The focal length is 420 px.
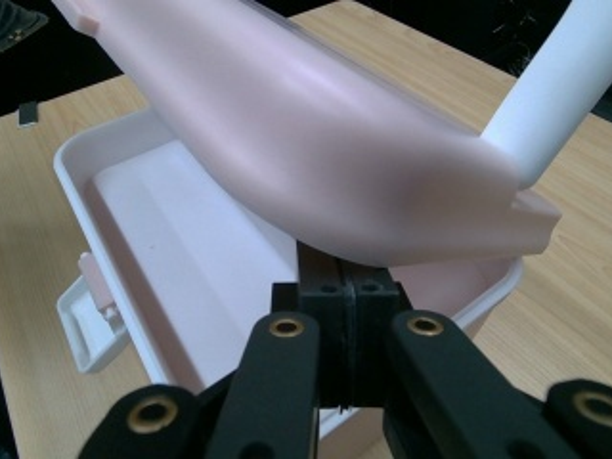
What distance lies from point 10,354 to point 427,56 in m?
0.56

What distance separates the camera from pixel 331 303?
80 millimetres

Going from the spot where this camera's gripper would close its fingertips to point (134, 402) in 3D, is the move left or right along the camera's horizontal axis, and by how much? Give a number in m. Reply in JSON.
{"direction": "left", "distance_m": 0.030}

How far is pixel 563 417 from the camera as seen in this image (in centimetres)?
5.2

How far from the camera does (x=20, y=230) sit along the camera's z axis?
0.37 metres

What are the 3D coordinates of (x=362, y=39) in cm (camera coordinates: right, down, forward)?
(8.0, -27.1, 59.3)

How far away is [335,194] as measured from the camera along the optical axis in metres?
0.08

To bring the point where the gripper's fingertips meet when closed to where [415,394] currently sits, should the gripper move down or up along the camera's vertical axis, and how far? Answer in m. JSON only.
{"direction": "down", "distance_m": 0.018}

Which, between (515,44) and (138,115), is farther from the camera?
(515,44)

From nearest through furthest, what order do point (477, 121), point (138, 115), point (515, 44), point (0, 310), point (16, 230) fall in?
1. point (138, 115)
2. point (0, 310)
3. point (16, 230)
4. point (477, 121)
5. point (515, 44)

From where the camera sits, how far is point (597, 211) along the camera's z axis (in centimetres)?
37.2

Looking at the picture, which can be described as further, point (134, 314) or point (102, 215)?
point (102, 215)

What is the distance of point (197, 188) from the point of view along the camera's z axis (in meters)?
0.25

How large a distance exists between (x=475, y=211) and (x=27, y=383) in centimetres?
31.5

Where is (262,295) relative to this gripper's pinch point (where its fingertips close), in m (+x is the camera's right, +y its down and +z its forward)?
(-0.027, 0.025, 0.088)

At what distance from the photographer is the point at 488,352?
0.948 feet

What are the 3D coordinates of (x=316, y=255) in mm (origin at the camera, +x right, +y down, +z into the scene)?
(2, 6, 96)

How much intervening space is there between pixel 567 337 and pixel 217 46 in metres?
0.31

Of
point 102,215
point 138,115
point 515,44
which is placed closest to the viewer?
point 102,215

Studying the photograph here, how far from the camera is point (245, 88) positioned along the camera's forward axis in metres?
0.08

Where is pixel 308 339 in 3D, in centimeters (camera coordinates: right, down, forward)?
(0.0, 1.8, 6.9)

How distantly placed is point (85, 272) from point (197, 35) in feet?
0.45

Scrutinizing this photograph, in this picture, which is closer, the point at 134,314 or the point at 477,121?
the point at 134,314

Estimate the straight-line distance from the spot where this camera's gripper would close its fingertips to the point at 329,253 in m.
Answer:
0.03

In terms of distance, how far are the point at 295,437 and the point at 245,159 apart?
0.174ft

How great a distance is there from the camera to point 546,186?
39.4 cm
